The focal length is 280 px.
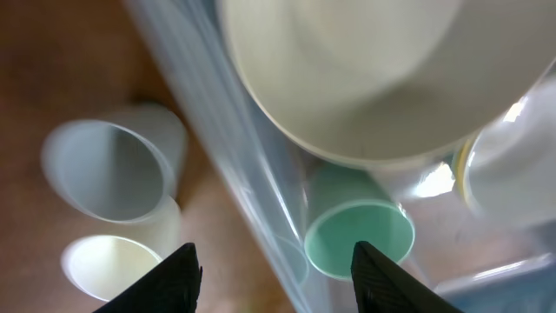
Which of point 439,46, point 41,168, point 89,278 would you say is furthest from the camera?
point 41,168

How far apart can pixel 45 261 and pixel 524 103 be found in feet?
1.659

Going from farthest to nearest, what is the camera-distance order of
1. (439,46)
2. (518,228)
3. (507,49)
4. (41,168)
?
(518,228) > (41,168) > (439,46) > (507,49)

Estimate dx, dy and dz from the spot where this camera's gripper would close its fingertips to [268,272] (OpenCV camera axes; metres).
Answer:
(-0.012, 0.105, 0.243)

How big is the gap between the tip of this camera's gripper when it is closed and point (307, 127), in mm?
109

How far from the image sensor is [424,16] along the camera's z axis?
0.631 feet

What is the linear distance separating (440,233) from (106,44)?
378 mm

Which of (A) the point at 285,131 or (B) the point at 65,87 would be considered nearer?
(A) the point at 285,131

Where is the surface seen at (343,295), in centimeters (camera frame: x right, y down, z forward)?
(8.2, 17.5, 35.7)

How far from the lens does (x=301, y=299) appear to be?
0.359m

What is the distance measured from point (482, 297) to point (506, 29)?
33.7 centimetres

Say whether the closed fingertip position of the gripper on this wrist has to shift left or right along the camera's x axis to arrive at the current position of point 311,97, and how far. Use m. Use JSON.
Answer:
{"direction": "right", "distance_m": 0.024}

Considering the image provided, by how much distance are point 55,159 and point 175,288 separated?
17.0 cm

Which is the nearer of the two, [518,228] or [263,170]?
[263,170]

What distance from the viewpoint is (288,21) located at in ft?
0.609

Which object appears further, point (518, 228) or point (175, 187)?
point (518, 228)

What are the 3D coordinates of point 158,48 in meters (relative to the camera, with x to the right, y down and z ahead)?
(-0.097, -0.088, 0.226)

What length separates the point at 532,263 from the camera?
13.48 inches

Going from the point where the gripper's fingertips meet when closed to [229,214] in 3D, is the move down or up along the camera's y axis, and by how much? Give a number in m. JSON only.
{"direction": "down", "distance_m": 0.027}

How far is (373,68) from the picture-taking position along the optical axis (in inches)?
8.12

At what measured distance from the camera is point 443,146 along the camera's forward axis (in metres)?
0.183

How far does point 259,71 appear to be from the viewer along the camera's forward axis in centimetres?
17.3

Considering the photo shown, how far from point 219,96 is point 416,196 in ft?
0.728

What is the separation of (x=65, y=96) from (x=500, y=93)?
33.3 cm

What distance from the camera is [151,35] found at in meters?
0.221

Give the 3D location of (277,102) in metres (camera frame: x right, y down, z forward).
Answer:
(-0.001, -0.035, 0.181)

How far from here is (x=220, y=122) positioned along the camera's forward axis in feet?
0.833
